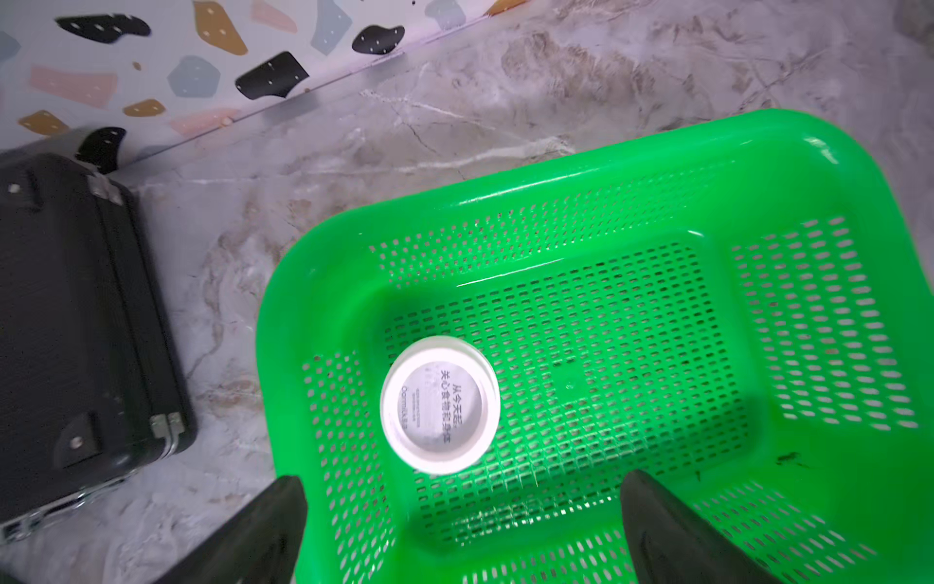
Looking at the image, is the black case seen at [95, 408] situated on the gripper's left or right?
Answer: Looks like left.
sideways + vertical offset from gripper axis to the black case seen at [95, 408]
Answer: The sideways and vertical offset from the gripper's axis to the black case seen at [95, 408] is 222 mm to the left and 55 mm down.
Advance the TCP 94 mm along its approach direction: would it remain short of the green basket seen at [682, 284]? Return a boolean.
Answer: true
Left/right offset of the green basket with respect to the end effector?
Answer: 184 mm to the right, roughly.
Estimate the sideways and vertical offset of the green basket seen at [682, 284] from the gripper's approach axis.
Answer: You'd move 184 mm to the right and 23 mm down.
